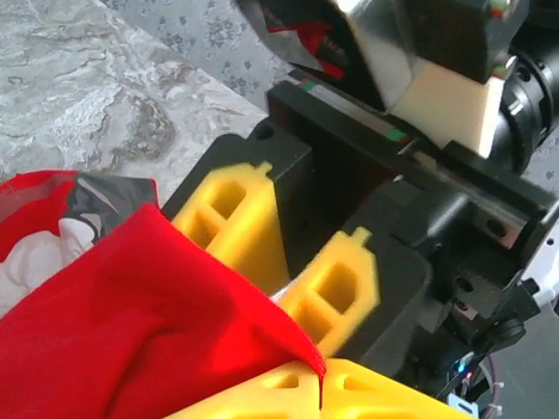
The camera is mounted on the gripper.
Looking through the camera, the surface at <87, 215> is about 12.7 in away.
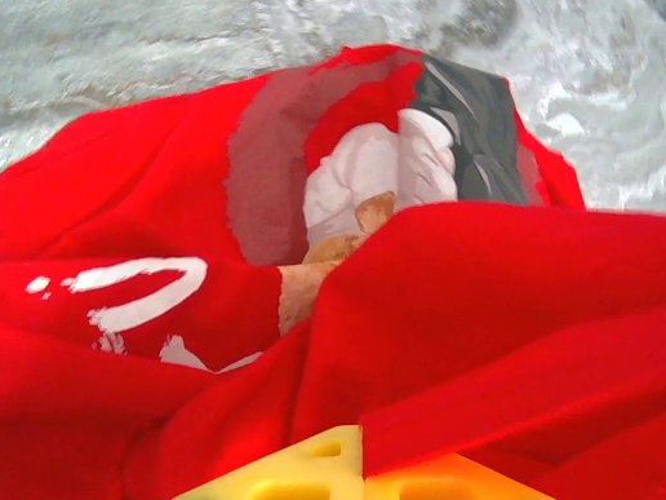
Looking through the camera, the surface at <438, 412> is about 3.1 in away.
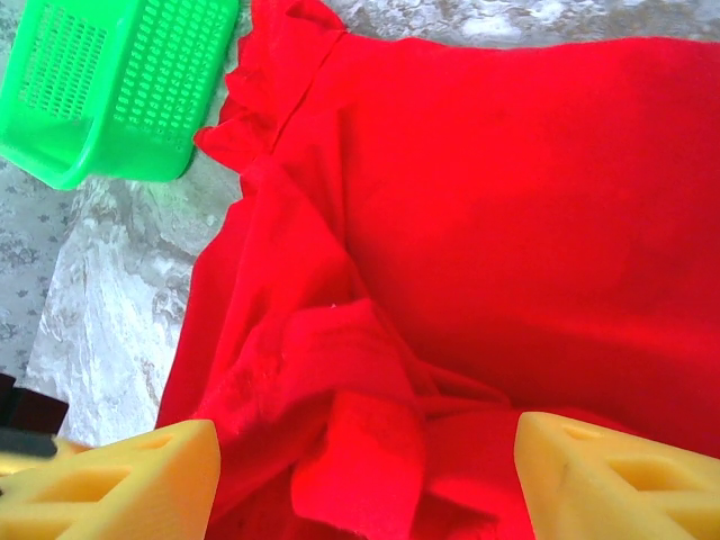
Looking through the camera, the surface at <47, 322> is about 23.3 in away.
